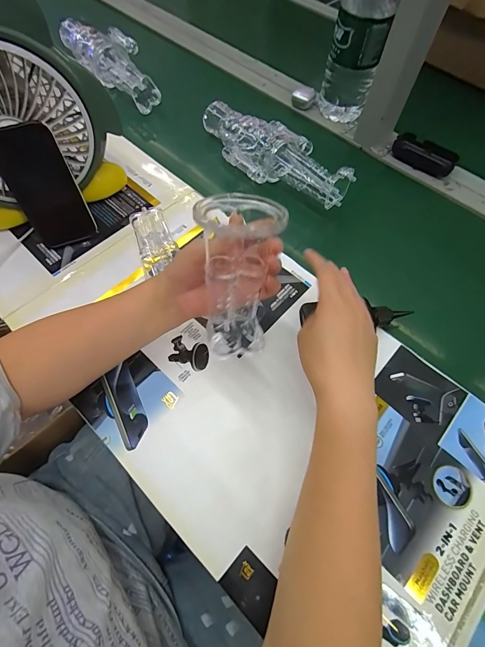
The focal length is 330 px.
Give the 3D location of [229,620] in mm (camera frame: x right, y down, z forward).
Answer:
(-15, 366, 405)

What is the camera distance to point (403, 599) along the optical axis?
311 mm

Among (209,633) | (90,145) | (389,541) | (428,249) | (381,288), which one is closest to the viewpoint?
(389,541)

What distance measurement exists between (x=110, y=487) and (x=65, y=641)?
0.748 ft

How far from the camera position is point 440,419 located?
0.38m

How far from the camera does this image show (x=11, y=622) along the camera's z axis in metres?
0.20

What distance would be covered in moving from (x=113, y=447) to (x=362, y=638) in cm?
27.4

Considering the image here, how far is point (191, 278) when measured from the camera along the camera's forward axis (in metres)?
0.31

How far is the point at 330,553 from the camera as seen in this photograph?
0.25 metres

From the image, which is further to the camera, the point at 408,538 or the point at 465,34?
the point at 465,34

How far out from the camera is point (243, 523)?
1.094 ft

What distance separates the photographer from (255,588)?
1.018ft

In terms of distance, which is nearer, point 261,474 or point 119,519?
point 261,474

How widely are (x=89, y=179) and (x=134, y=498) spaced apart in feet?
1.51

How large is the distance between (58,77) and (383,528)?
2.016 ft

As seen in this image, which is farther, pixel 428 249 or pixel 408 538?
pixel 428 249

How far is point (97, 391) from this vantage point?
38.8 centimetres

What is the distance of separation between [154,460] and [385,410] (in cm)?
26.9

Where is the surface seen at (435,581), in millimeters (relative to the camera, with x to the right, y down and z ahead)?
(187, 250, 319)

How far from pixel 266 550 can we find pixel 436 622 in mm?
166

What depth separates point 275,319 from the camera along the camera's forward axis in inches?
17.15

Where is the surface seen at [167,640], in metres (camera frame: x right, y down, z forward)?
(-0.075, 0.316, 0.328)

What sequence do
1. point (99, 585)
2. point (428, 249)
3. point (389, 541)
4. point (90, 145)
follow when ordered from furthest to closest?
point (428, 249)
point (90, 145)
point (389, 541)
point (99, 585)
